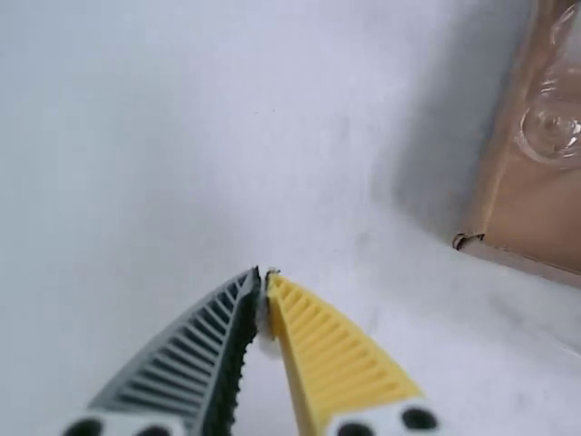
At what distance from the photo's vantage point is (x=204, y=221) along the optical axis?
0.209 metres

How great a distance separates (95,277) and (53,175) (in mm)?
62

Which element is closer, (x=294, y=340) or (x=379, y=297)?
(x=294, y=340)

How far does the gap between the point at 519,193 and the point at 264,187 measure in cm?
11.4

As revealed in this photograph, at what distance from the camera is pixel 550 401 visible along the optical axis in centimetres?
17.3

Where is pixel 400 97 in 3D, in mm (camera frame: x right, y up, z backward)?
(56, 56, -196)

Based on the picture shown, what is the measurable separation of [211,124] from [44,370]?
0.156 m

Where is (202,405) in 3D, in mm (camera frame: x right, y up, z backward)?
(-16, -38, -82)

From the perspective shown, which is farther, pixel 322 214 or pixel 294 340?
pixel 322 214

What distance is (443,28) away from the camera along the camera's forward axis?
195 millimetres

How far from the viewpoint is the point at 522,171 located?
7.02 inches

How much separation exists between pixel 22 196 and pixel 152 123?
0.085m

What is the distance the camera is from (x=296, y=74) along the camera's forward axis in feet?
0.680

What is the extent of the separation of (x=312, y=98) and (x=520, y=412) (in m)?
0.169

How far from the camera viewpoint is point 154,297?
0.690ft

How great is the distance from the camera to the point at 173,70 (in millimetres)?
220

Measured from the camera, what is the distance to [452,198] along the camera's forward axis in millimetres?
187

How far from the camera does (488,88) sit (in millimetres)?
188

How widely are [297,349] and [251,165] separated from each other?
121mm

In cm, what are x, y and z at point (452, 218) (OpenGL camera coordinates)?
(7.6, -0.1, -18.6)
